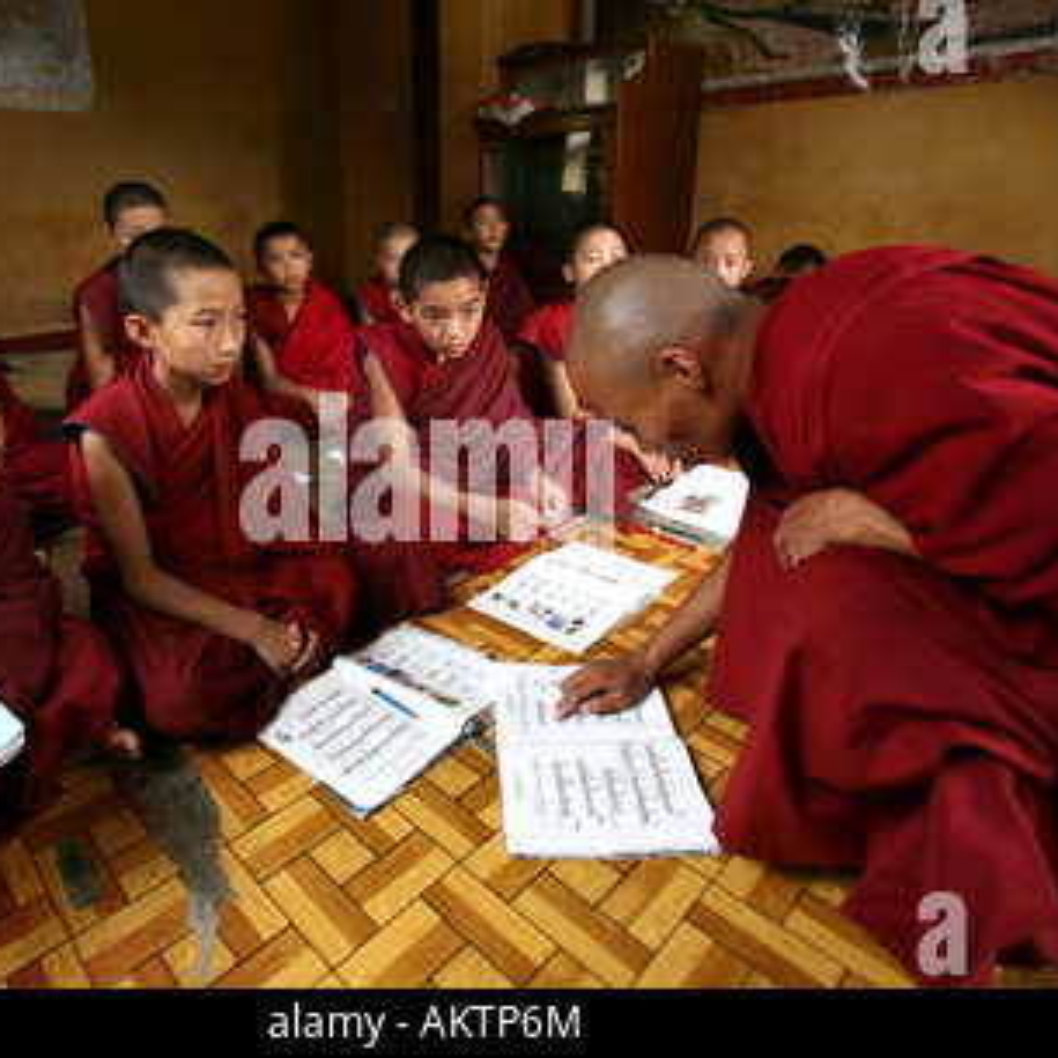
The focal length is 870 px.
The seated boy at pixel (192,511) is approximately 0.49 meters in width.
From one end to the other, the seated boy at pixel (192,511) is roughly 0.69 meters.
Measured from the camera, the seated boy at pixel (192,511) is 1.26 meters away.
